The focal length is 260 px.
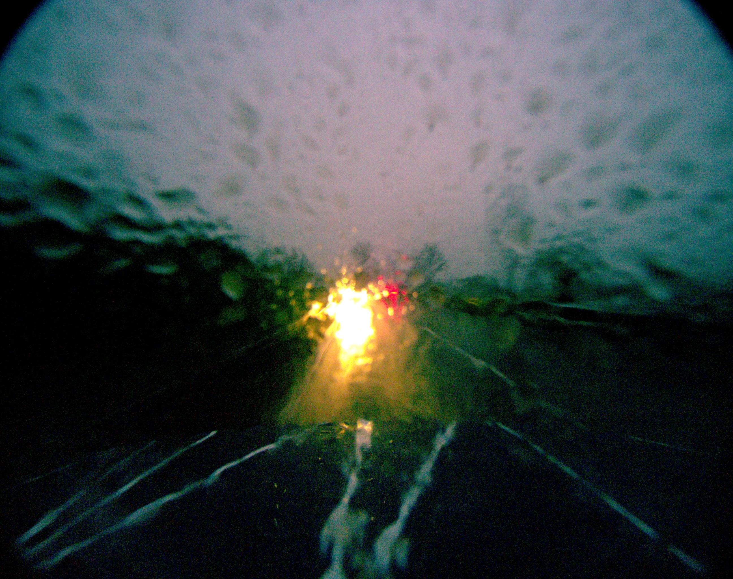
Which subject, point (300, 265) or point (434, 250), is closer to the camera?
point (434, 250)

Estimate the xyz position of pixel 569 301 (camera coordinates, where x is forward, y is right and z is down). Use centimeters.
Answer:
(2460, 1924, 89)

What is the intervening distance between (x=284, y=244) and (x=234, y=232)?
2592 cm

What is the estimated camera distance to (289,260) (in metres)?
64.2

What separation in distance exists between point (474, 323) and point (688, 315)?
587 inches

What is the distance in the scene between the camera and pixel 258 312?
44.9 feet

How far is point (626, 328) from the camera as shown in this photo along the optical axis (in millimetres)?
6183

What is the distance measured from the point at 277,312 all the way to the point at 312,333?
21.1ft

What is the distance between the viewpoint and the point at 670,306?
57.8 feet

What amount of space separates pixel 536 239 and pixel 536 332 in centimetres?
472

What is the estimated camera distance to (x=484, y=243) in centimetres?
1600

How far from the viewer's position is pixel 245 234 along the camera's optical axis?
124 feet

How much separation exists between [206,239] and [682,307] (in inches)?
1340

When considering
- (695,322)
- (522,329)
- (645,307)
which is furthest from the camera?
(645,307)

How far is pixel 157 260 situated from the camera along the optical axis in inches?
425

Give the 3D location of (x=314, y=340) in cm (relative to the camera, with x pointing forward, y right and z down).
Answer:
(891, -185, 166)

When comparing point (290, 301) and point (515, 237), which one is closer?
point (515, 237)

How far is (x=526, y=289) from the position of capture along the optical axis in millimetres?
11529

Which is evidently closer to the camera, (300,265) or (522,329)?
(522,329)

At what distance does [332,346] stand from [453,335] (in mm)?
4020

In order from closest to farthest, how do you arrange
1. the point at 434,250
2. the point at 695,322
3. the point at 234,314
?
the point at 234,314 < the point at 695,322 < the point at 434,250

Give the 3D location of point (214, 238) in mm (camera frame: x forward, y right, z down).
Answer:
(23093, -13734, -4795)

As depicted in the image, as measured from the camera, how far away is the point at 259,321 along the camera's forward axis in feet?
40.7
